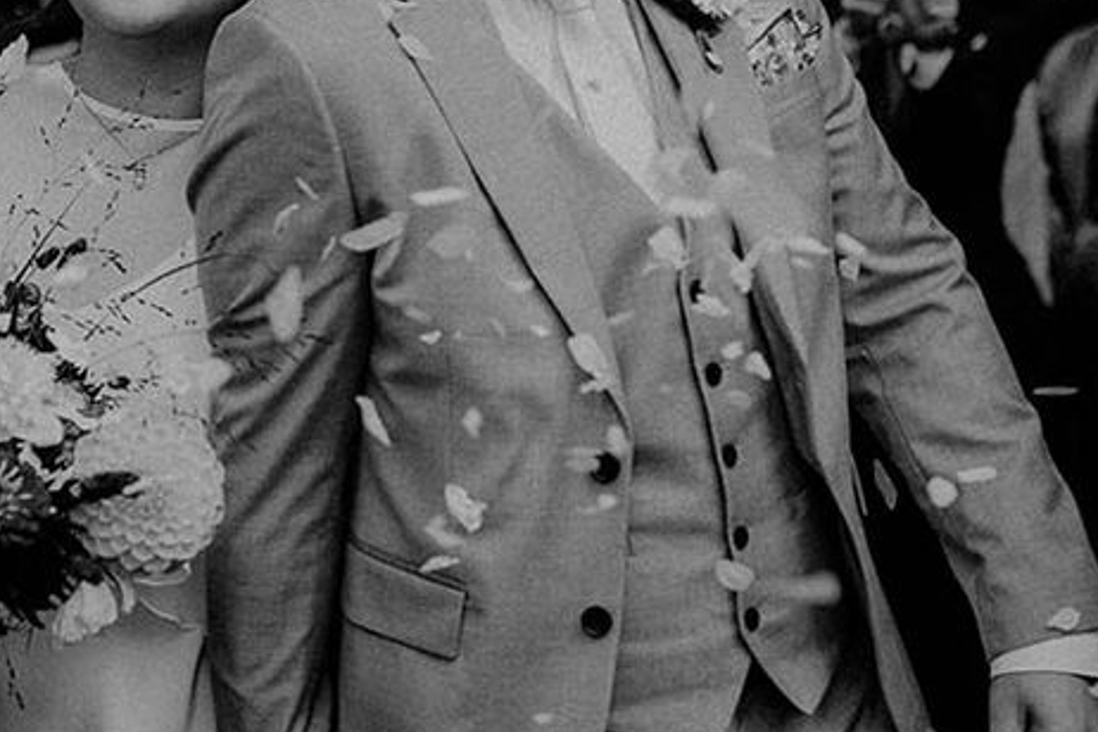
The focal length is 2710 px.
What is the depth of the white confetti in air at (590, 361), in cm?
290.0
